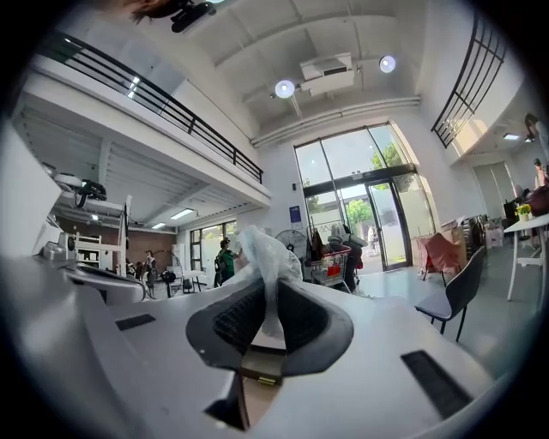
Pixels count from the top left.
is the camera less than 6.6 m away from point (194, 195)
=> Yes.
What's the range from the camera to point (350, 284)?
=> The camera sees point (350, 284) at a depth of 2.23 m.
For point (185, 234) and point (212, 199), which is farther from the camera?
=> Of the two, point (185, 234) and point (212, 199), the farther is point (185, 234).
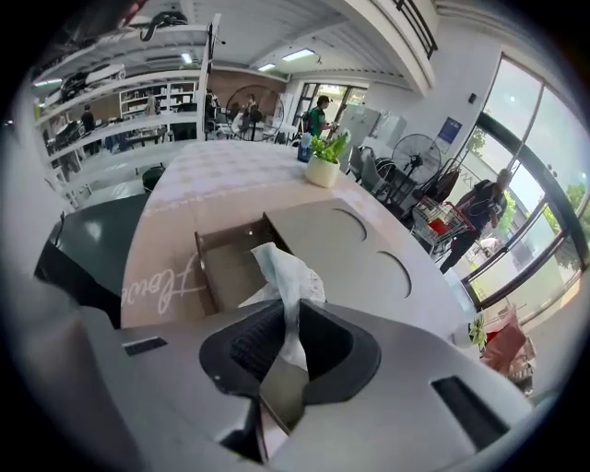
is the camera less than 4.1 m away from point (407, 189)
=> Yes.
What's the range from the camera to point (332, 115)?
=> The camera sees point (332, 115) at a depth of 3.63 m.
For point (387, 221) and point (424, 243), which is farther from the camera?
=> Of the two, point (387, 221) and point (424, 243), the farther is point (424, 243).
